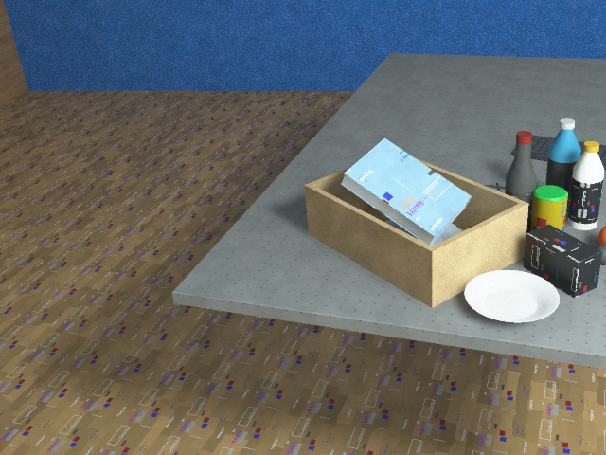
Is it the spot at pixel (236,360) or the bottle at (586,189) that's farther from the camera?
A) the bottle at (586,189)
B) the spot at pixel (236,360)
B
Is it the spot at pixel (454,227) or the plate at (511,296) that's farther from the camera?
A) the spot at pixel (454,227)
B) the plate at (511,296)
A
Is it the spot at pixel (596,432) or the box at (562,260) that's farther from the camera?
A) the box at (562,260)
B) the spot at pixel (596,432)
B
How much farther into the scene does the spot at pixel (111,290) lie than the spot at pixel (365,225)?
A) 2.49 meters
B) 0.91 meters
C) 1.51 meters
C
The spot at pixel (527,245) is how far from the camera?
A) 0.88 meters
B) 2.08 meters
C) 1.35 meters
C
